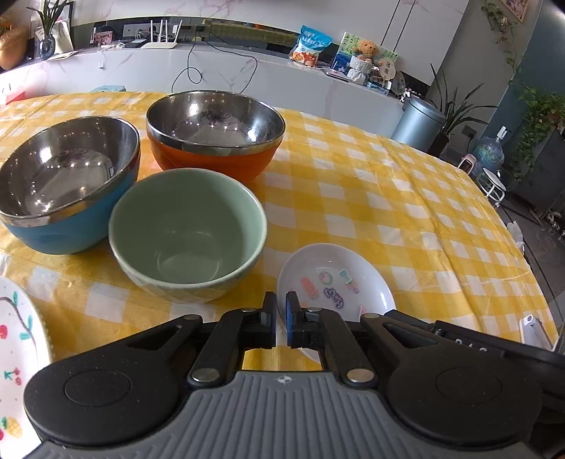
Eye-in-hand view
(1) Camera distance of the blue steel-lined bowl near (67,184)? (in centimetres) Number only.
Solution: 15.1
(2) Is the distance from the camera to the orange steel-lined bowl near (215,134) smaller than the distance from the camera to the small white dish near (335,282)? Return a boolean.
Solution: False
(3) How much extra distance from the camera does the spot at pixel (474,215) have compared with the spot at pixel (288,194)? (in centimetres) Number only.
Solution: 11.5
(4) Which is the more faraway one, the grey bin near (420,123) or the green bowl near (186,232)?
Solution: grey bin
(5) Which is nearer to us in this shot, the yellow checked tablecloth near (388,197) or the white counter near (247,71)?
Solution: yellow checked tablecloth
(6) 240 centimetres — is the spot at pixel (184,83) closer than that to the camera? Return a boolean.
Solution: True
(7) What's the camera's distance to the spot at pixel (116,224)? (in centimetres) Number only.
Solution: 12.9
